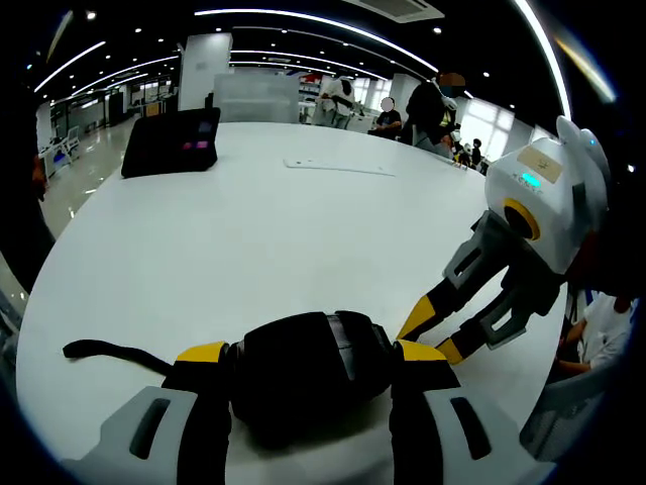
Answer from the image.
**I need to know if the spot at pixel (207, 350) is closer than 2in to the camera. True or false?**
false

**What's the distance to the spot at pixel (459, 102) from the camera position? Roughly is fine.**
164in

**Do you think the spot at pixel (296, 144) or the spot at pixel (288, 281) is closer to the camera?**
the spot at pixel (288, 281)

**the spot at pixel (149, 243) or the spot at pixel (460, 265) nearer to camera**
the spot at pixel (460, 265)

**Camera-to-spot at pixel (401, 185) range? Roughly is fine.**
19in

